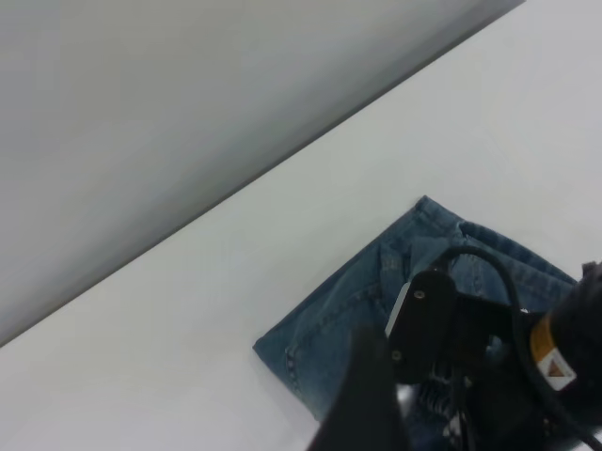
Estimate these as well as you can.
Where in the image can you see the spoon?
not in the image
